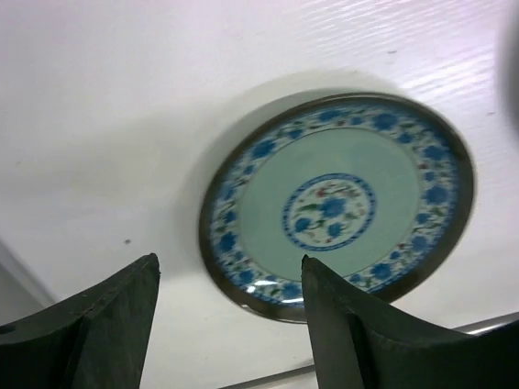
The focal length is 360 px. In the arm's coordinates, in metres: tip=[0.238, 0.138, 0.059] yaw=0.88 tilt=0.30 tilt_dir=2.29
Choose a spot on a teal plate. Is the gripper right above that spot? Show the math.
Teal plate: at (356, 181)
Going straight down, the gripper lands at: (228, 198)
Offset right in the image ≈ 0.070 m
Offset up in the image ≈ 0.007 m
Image right, in the arm's axes = (cos(yaw), sin(yaw)) = (cos(0.88), sin(0.88)) = (0.637, 0.771)
Image up, in the arm's axes = (-sin(yaw), cos(yaw)) = (-0.771, 0.637)
Move = offset right · image right + offset up · image up = 0.070 · (0.637, 0.771) + 0.007 · (-0.771, 0.637) = (0.039, 0.058) m
Goal = tip + move = (0.238, 0.138) + (0.039, 0.058) = (0.277, 0.196) m
Distance to move = √(0.039² + 0.058²) = 0.070 m
Lined up (within 0.02 m)? 0.070 ≥ 0.02, so no
